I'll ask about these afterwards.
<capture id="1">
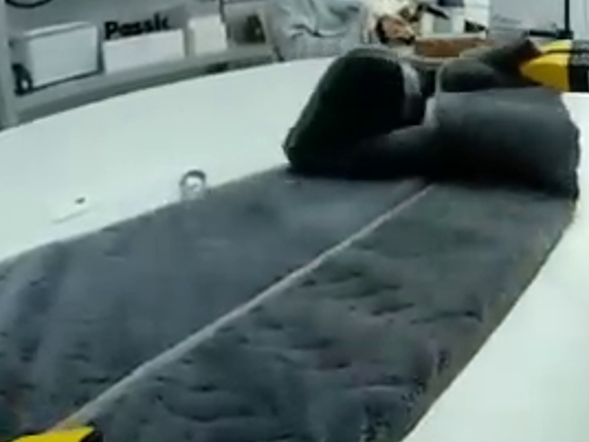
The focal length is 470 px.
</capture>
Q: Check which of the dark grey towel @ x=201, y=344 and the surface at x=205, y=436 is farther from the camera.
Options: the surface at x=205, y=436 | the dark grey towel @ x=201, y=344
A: the dark grey towel @ x=201, y=344
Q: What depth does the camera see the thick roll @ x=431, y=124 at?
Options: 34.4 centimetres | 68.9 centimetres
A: 34.4 centimetres
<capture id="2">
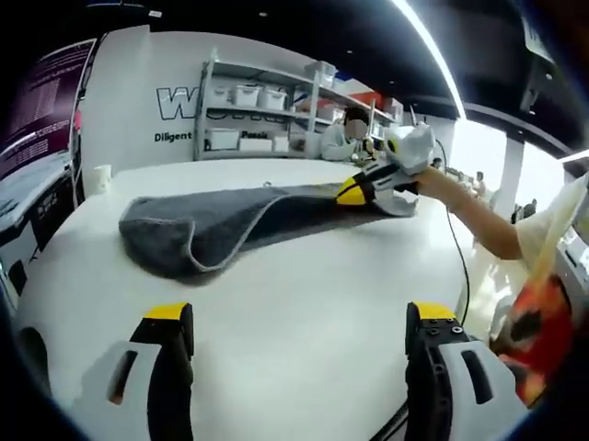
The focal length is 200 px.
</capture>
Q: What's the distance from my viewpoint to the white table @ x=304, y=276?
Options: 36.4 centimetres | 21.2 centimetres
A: 21.2 centimetres
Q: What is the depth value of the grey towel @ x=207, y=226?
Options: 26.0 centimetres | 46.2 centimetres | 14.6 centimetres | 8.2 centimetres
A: 26.0 centimetres
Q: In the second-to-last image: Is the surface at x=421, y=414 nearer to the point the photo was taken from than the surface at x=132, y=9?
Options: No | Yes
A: Yes
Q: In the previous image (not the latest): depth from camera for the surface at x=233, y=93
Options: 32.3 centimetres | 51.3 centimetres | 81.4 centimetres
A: 81.4 centimetres
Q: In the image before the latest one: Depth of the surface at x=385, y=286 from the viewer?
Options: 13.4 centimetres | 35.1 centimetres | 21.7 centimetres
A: 21.7 centimetres
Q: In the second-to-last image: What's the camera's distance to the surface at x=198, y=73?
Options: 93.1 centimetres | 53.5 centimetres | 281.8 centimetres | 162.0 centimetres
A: 281.8 centimetres
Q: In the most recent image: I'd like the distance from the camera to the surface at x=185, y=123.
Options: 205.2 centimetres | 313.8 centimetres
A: 205.2 centimetres
